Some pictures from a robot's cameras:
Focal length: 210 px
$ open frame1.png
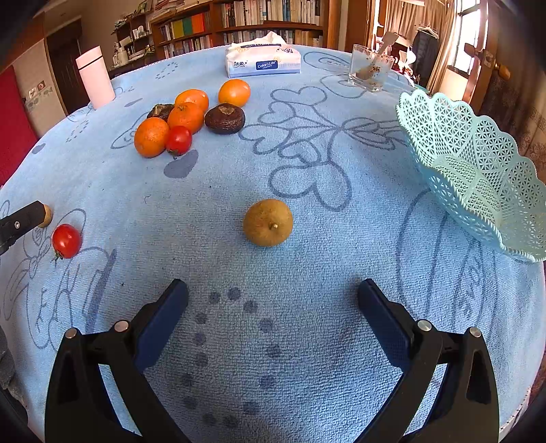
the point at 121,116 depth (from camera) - 240 mm
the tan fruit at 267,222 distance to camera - 107 mm
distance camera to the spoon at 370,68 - 238 mm
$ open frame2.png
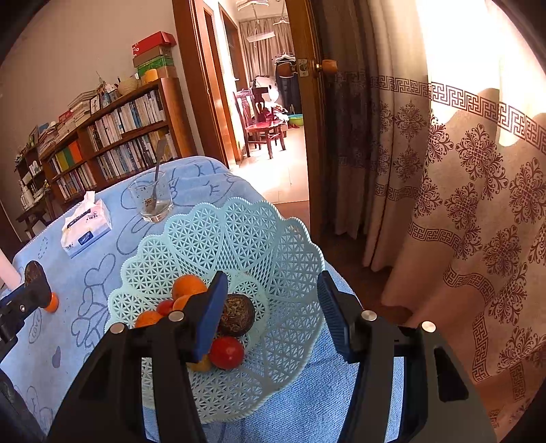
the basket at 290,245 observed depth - 184 mm
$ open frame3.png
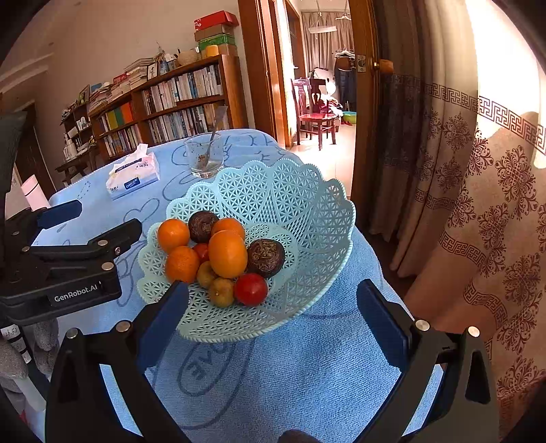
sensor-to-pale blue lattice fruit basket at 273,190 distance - 256 mm
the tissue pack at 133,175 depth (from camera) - 372 mm
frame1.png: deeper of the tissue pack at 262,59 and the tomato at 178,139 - The tissue pack
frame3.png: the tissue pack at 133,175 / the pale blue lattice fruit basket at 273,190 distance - 325 mm
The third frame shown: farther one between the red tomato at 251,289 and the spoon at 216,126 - The spoon
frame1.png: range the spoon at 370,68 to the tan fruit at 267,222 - 323 mm
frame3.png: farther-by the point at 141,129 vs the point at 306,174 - 1109 mm
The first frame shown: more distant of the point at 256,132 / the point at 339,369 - The point at 256,132
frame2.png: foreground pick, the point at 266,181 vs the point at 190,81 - The point at 190,81
